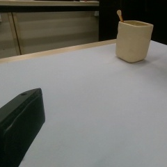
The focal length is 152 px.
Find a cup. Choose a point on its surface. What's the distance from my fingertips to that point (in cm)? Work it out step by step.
Where the fingertips would meet: at (113, 93), depth ≈ 11.4 cm
Cup: at (133, 40), depth ≈ 42.2 cm
Ahead = object depth - fingertip depth = 42.2 - 11.4 = 30.8 cm
Right of the fingertips ≈ 8.4 cm
Down from the fingertips ≈ -12.8 cm
Distance = √(ahead² + right² + down²) = √(30.8² + 8.4² + (-12.8)²) = 34.4 cm
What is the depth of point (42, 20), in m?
1.452
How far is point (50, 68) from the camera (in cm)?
39.8
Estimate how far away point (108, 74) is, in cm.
39.5
